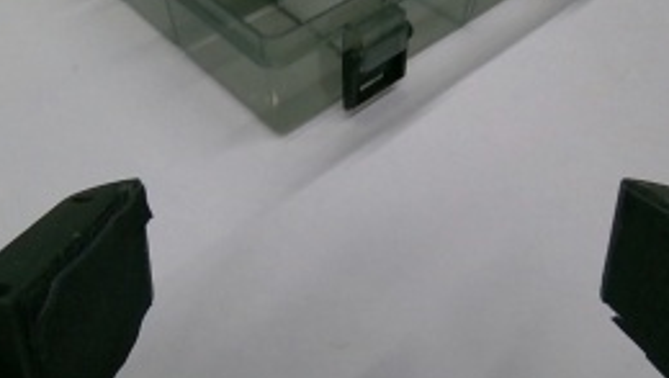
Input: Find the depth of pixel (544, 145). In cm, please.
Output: 18.8 centimetres
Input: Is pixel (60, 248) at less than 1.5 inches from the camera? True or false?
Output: false
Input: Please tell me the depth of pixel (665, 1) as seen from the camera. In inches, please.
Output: 9.5 inches
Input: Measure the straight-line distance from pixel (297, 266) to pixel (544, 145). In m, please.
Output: 0.094 metres
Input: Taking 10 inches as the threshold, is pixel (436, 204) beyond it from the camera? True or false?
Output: false
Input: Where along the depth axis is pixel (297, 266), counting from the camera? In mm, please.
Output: 158 millimetres
